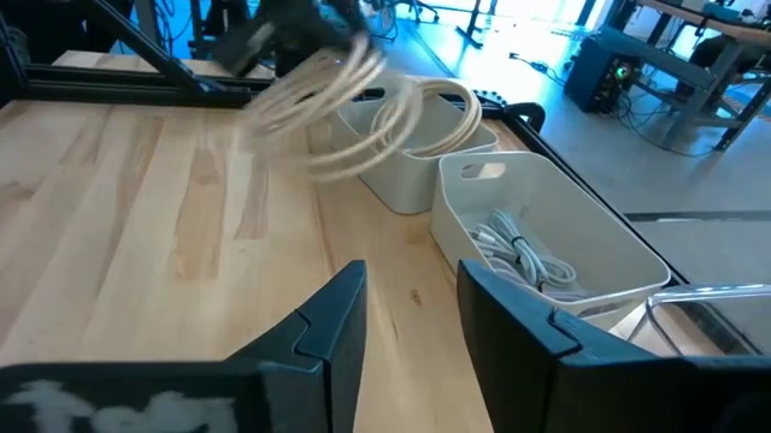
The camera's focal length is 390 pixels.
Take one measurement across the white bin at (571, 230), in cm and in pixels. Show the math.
Actual size ≈ 20.8 cm
Opposite edges: (436, 188), (667, 280)
Apparent size = √((667 − 436)² + (280 − 188)²) = 249 px
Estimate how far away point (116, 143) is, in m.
0.463
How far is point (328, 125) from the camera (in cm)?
57.9
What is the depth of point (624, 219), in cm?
48.5
